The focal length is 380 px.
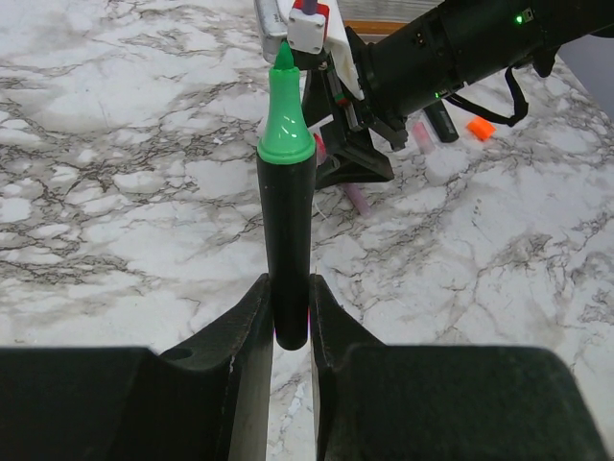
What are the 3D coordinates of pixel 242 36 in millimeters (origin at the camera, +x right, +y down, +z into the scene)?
(-80, -233, 438)

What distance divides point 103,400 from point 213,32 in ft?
1.556

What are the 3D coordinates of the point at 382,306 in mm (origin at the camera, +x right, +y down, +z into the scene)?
(64, 64, 337)

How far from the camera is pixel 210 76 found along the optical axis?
1.299ft

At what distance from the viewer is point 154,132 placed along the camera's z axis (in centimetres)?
34.6

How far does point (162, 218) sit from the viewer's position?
1.021 feet

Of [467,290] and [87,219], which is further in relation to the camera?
[467,290]

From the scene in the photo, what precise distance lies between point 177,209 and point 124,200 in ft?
0.139

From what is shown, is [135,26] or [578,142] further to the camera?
[578,142]

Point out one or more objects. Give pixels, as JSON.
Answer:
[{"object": "orange cap", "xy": [481, 127]}]

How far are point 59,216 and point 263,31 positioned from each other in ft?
0.694

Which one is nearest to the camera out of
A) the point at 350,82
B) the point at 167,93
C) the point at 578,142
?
the point at 350,82

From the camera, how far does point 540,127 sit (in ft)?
1.781

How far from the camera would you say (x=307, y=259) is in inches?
4.67

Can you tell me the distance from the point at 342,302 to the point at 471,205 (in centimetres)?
20.7

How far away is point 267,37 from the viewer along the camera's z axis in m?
0.201

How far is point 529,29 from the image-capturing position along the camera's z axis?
215mm

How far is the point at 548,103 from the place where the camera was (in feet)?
1.897
